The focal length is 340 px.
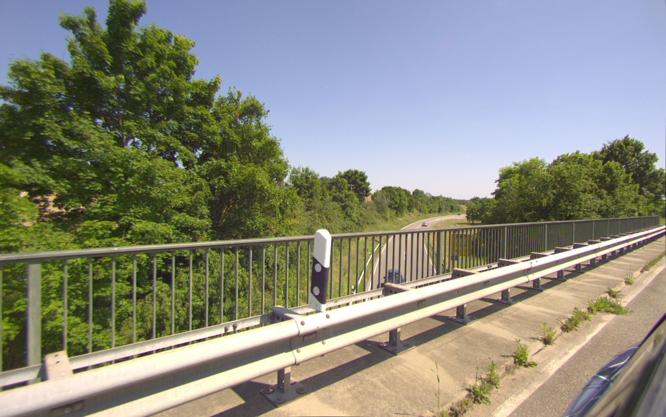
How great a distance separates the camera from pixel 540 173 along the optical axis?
26.9 metres

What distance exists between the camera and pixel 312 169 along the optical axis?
129ft

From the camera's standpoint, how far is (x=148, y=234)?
33.4ft

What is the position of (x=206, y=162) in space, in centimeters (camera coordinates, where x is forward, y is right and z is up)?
(1605, -570, 189)

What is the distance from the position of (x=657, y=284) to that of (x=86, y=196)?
15.1 m

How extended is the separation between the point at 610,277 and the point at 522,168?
1165 inches

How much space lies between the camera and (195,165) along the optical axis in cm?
1559

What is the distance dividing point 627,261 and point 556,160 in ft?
82.4

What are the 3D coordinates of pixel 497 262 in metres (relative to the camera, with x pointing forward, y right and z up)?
(7.00, 3.44, -1.12)

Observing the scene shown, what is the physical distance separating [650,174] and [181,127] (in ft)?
137

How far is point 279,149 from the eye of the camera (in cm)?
1909

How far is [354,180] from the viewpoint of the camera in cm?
7125

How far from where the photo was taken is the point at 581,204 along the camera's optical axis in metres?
25.8

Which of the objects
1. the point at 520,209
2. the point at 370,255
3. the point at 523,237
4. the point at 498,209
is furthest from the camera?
the point at 370,255

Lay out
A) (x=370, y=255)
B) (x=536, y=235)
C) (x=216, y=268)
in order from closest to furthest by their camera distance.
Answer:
(x=536, y=235), (x=216, y=268), (x=370, y=255)

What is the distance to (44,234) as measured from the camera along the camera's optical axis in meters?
8.73

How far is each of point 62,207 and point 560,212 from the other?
103 feet

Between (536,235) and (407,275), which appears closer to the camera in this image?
(536,235)

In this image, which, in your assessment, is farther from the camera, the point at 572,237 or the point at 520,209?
the point at 520,209

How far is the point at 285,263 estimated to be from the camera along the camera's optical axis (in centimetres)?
2206

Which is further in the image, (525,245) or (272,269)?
(272,269)

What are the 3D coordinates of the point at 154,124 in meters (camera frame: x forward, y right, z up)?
(12.97, -6.57, 2.88)

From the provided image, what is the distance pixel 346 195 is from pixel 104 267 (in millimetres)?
52954
